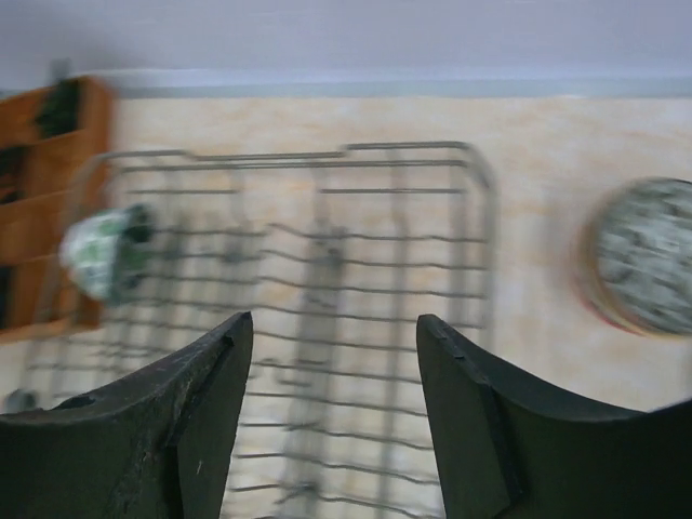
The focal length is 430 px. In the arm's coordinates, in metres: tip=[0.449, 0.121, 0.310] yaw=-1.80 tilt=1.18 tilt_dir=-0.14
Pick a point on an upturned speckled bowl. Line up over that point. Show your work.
Upturned speckled bowl: at (643, 254)
Spot straight below the gripper: (403, 366)
Error right in the image ≈ 0.206 m
Error up in the image ≈ 0.083 m
Image right, in the arm's axes = (cos(yaw), sin(yaw)) = (cos(-1.80), sin(-1.80)) = (-0.227, -0.974)
Image up, in the arm's axes = (-sin(yaw), cos(yaw)) = (0.974, -0.227)
Move = error right * image right + error up * image up = 0.206 * (-0.227, -0.974) + 0.083 * (0.974, -0.227) = (0.034, -0.219) m
New position = tip + move = (0.449, 0.121) + (0.034, -0.219) = (0.483, -0.098) m
Length of the move = sqrt(0.034^2 + (-0.219)^2) = 0.222 m
Already lined up (within 0.02 m)? 0.222 >= 0.02, so no
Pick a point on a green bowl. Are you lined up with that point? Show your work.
Green bowl: at (103, 254)
Spot straight below the gripper: (403, 366)
Error right in the image ≈ -0.275 m
Error up in the image ≈ 0.102 m
Image right, in the arm's axes = (cos(yaw), sin(yaw)) = (cos(-1.80), sin(-1.80)) = (-0.227, -0.974)
Image up, in the arm's axes = (-sin(yaw), cos(yaw)) = (0.974, -0.227)
Move = error right * image right + error up * image up = -0.275 * (-0.227, -0.974) + 0.102 * (0.974, -0.227) = (0.162, 0.245) m
New position = tip + move = (0.449, 0.121) + (0.162, 0.245) = (0.611, 0.366) m
Length of the move = sqrt(0.162^2 + 0.245^2) = 0.294 m
Lined up (within 0.02 m)? 0.294 >= 0.02, so no
